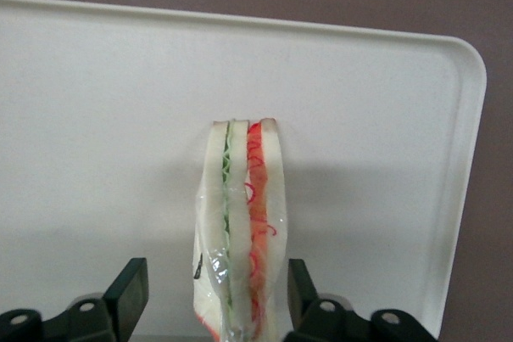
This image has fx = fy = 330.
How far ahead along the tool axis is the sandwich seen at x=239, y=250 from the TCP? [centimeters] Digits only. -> 2.2
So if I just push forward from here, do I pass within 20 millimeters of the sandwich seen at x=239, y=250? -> Yes
